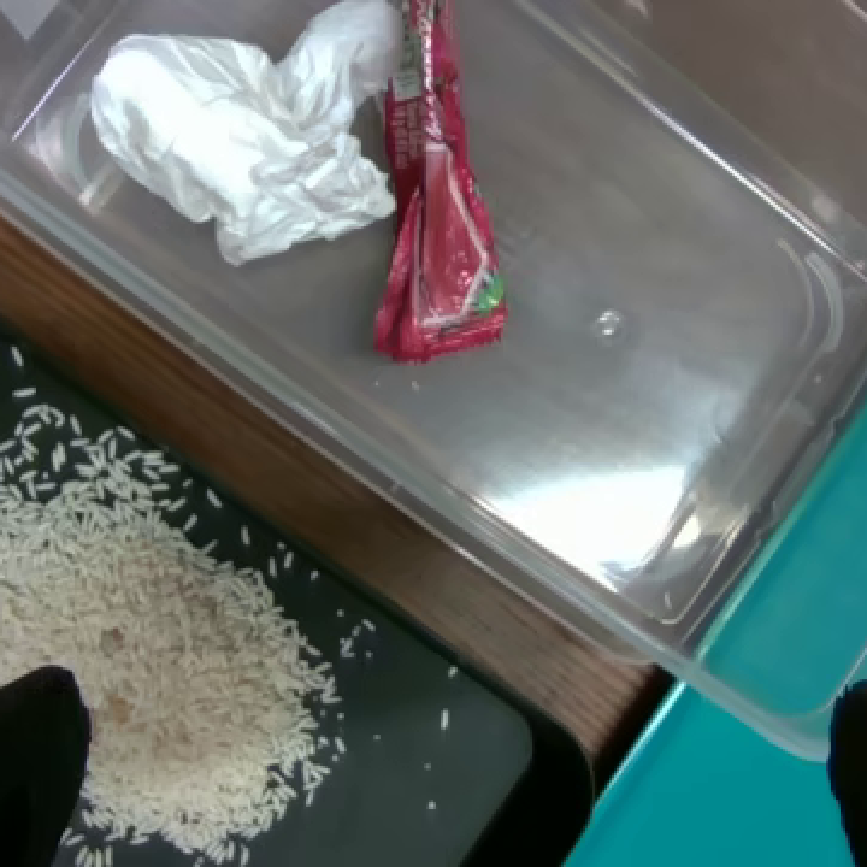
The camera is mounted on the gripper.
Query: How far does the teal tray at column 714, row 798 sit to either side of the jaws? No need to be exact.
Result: right by 9 cm
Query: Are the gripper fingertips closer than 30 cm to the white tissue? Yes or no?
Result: yes
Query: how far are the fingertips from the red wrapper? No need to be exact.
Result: 17 cm
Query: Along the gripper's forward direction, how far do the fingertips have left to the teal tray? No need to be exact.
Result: 13 cm
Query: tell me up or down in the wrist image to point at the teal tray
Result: down
